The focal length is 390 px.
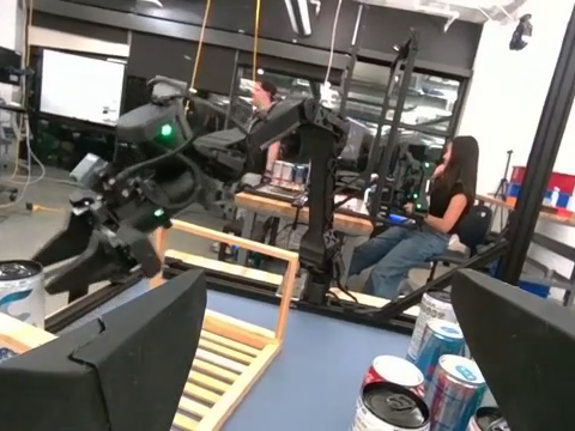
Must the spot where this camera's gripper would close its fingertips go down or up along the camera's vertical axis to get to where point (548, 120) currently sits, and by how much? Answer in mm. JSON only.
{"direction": "up", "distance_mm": 181}

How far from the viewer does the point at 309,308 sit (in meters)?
0.80

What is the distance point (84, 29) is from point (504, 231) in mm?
3510

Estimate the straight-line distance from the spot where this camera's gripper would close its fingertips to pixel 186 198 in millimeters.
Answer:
383

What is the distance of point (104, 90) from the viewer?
10.490 feet

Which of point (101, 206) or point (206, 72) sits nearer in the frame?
point (101, 206)

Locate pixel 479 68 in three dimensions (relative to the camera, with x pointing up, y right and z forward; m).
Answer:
(1.334, 1.748, 3.484)

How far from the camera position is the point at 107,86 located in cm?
319.0

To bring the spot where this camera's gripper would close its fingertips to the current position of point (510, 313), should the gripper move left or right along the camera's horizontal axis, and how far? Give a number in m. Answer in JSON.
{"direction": "right", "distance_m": 0.035}

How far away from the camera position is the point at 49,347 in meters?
0.06

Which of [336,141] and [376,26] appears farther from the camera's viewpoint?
[376,26]

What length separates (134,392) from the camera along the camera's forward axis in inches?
2.73

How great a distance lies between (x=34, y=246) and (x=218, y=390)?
9.189ft

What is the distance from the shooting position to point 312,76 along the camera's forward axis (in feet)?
10.86

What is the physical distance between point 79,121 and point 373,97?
98.54 inches

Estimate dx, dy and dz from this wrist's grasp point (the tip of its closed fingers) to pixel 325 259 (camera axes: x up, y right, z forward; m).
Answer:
(-0.068, 0.064, 0.673)

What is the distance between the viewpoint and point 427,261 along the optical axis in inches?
84.30

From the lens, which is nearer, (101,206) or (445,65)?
(101,206)

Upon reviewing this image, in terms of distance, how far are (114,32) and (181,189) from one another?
3.30 meters

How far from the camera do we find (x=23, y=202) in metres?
3.50

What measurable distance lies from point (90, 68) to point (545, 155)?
339.4 centimetres

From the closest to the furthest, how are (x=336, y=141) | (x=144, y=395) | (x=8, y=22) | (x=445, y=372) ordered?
(x=144, y=395) → (x=445, y=372) → (x=336, y=141) → (x=8, y=22)

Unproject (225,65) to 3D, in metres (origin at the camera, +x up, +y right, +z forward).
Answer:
(1.268, -0.519, 3.283)

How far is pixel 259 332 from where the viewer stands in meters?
0.64

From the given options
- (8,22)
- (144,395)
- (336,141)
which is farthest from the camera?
(8,22)

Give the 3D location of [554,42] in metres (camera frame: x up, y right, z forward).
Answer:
(1.485, 2.286, 3.266)

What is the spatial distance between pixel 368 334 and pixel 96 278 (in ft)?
1.71
